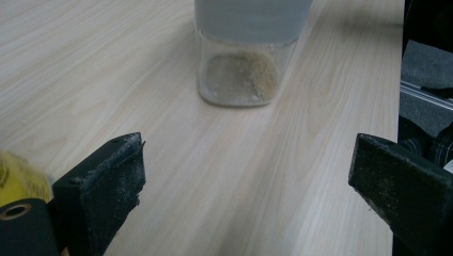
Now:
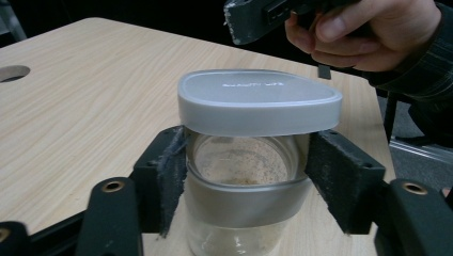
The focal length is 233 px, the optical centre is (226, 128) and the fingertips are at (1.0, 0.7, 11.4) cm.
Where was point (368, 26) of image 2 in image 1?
out of view
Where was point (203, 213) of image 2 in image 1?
[205, 19]
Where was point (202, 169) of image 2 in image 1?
out of view
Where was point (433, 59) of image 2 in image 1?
out of view
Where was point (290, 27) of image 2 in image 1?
out of view
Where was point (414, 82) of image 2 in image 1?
out of view
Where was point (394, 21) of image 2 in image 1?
out of view
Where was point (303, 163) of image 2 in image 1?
out of view
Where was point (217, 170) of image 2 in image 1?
out of view
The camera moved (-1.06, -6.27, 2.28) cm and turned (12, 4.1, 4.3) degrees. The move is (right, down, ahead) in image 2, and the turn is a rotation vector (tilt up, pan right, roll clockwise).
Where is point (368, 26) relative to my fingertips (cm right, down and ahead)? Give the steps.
Match in image 1: out of view, so can't triangulate
Depth ≈ 19.9 cm
Right of the camera = (x - centre x) · depth / focal length = (368 - 226) · 19.9 / 233 = 12.1 cm
Down from the camera = (y - centre y) · depth / focal length = (26 - 128) · 19.9 / 233 = -8.7 cm
From the fingertips = (right, down, depth) - fingertips = (12.1, -8.7, 19.9) - (1.0, 0.7, 11.4) = (11.1, -9.4, 8.5) cm
Between the fingers? no
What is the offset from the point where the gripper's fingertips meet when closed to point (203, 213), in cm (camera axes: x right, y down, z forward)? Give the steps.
Match in image 1: (205, 19)
Lens distortion: small
With the camera's turn undone = (205, 19) rotated by (-12, -4.1, -4.3) degrees = (184, 75)
Shift in y = 75 - 213 = -138 px
Pixels from centre = 75 - 128 = -53 px
Depth = (focal length · move down - pixels from centre · move ahead) / shift = (233 · (-6.27) - (-53) · 2.28) / (-138) = (-1460.91 - (-120.84)) / (-138) = -1340.07 / (-138) = 9.7 cm
Right of the camera = (x - centre x) · depth / focal length = (203 - 226) · 9.7 / 233 = -1.0 cm
Down from the camera = (y - centre y) · depth / focal length = (213 - 128) · 9.7 / 233 = 3.5 cm
From the fingertips = (right, down, depth) - fingertips = (-1.0, 3.5, 9.7) - (1.0, 0.7, 11.4) = (-2.0, 2.8, -1.7) cm
Between the fingers? no
